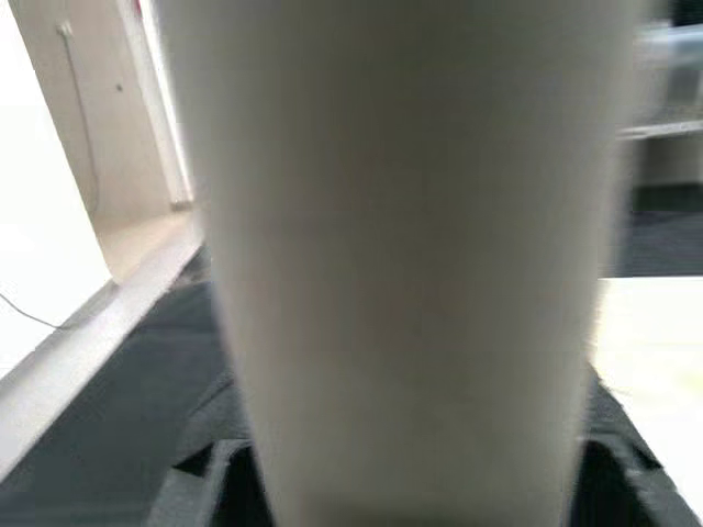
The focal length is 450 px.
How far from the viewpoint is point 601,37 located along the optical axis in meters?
0.040

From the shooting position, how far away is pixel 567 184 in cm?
4.5

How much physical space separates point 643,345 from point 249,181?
1.410ft

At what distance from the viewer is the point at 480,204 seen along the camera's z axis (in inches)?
1.72

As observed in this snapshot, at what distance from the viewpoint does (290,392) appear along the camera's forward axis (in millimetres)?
56

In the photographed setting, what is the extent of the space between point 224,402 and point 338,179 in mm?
48

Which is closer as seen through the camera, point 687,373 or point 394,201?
point 394,201

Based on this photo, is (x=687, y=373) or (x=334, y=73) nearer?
(x=334, y=73)

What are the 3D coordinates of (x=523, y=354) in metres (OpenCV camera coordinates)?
(0.020, 0.011, 0.051)

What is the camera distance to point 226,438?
0.066m

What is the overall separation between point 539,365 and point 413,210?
0.026 meters

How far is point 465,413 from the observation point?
0.176 ft

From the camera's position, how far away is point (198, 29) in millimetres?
42

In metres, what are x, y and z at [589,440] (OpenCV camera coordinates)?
(0.035, 0.027, 0.065)

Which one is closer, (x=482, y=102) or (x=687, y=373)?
(x=482, y=102)

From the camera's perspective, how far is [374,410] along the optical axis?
0.053m

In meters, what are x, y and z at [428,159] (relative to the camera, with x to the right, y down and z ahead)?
(0.008, -0.009, 0.042)

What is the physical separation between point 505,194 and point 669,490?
5.1 centimetres

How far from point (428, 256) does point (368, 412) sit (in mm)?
21

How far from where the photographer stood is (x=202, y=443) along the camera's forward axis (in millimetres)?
67
